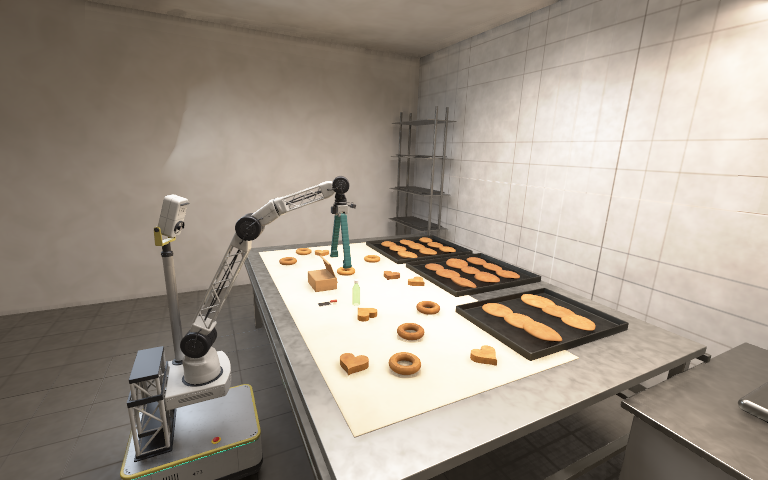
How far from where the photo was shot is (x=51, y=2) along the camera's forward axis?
3390mm

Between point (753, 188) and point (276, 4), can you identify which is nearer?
point (753, 188)

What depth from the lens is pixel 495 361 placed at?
1.68 meters

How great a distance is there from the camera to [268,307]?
2237 millimetres

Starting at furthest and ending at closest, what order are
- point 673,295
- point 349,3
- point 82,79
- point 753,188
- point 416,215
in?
point 416,215 > point 82,79 > point 349,3 > point 673,295 > point 753,188

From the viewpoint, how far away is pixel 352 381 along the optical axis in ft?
5.03

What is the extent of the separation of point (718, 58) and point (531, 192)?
1647 millimetres

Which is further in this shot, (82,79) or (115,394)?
(82,79)

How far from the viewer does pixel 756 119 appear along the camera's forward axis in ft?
6.90

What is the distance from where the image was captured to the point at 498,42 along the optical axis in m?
3.84

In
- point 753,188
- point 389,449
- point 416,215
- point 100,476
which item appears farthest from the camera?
point 416,215

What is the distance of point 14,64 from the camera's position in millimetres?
3377

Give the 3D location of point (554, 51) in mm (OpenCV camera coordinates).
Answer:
(1579, -1746, 3250)

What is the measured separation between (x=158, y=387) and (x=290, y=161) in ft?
11.39

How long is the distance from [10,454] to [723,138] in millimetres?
4828

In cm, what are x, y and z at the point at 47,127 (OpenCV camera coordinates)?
(-343.7, -114.9, 358.3)

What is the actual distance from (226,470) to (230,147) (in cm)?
359.8

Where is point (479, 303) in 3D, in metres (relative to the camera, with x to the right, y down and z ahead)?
(0.630, 0.419, 2.315)

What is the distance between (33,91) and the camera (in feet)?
11.41

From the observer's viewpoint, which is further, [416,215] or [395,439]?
[416,215]

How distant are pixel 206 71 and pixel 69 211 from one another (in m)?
2.15

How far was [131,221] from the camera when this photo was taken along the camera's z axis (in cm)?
408.8

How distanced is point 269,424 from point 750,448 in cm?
248.7
